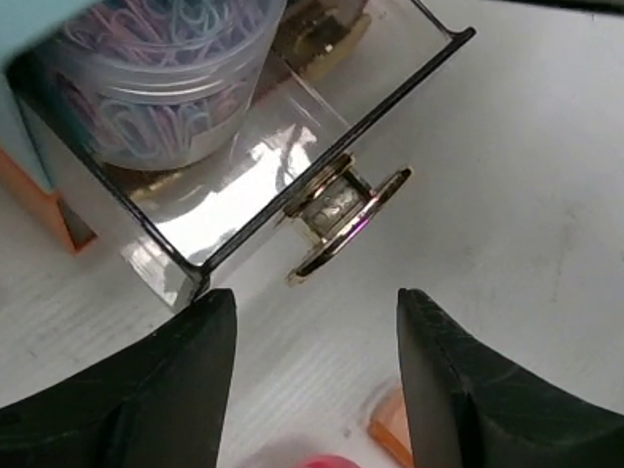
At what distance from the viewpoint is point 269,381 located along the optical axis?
0.246 metres

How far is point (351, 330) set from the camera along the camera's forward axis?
0.852ft

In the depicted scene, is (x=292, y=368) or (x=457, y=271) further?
(x=457, y=271)

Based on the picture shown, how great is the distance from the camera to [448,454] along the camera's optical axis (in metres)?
0.080

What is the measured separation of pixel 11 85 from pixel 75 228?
10.3cm

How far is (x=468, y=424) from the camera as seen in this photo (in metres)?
0.070

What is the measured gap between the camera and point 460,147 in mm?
295

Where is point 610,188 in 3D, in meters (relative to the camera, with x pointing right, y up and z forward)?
(0.153, 0.023, 0.312)

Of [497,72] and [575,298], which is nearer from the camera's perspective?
[575,298]

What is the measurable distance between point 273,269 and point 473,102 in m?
0.132

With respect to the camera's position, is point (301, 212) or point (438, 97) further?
point (438, 97)

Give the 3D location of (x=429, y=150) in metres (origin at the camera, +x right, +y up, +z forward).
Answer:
(0.055, 0.039, 0.290)

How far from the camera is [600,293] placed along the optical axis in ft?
0.967

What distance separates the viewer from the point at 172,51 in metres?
0.138

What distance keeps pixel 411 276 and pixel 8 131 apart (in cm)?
18.1

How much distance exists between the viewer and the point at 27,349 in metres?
0.228

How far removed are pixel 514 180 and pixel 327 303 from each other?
4.47 inches

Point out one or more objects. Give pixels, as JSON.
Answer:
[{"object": "slid-out clear drawer", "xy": [188, 217]}]
